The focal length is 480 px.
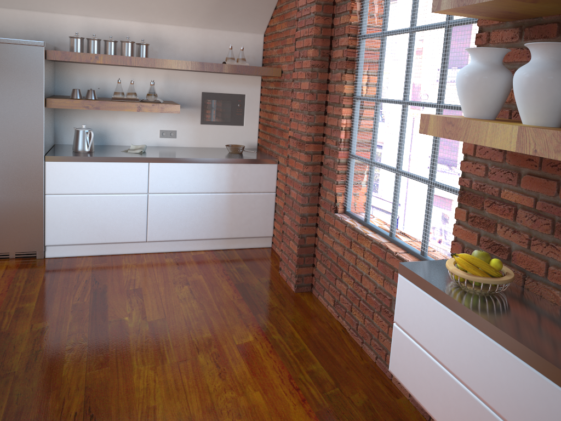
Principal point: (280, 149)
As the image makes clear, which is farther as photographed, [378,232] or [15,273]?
[15,273]

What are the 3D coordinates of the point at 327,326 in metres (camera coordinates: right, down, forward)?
(0.31, 1.16, 3.18)

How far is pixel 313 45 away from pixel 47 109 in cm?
231

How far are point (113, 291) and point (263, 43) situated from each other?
9.33 feet

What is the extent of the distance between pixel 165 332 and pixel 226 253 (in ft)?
4.81

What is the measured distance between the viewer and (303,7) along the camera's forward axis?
12.0 ft

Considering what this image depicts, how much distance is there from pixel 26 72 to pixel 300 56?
2132 millimetres

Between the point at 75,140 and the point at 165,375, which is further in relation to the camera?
the point at 75,140

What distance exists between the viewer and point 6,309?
312 centimetres

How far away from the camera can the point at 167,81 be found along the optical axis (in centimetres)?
480

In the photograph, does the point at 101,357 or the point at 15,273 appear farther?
the point at 15,273

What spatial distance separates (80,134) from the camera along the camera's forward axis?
164 inches

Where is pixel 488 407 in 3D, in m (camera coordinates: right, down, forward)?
(0.64, 0.80, 1.50)

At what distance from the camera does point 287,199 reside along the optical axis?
3.86m

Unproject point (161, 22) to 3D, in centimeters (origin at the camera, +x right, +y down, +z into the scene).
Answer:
(-116, -124, 468)

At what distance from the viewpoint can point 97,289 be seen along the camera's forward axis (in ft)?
11.5

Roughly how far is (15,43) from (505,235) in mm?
3616

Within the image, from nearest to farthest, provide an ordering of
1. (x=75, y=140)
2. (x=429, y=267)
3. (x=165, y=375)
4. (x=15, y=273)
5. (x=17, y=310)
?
(x=429, y=267) → (x=165, y=375) → (x=17, y=310) → (x=15, y=273) → (x=75, y=140)

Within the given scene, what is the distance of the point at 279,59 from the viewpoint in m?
4.55

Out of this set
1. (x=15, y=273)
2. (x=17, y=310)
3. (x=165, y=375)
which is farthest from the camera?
(x=15, y=273)

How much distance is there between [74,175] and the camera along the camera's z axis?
3978 millimetres

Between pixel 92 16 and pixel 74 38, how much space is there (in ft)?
1.75

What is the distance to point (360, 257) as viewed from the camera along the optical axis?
3.01m
